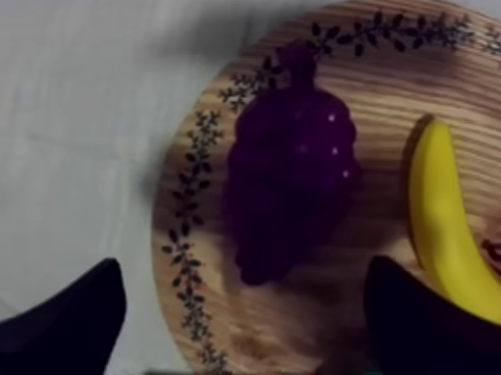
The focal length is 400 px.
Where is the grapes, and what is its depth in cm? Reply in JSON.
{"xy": [293, 180], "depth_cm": 18.0}
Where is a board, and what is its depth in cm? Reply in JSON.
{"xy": [477, 85], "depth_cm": 18.9}
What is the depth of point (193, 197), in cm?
23.8
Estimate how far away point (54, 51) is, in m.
0.261
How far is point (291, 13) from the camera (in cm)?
21.7
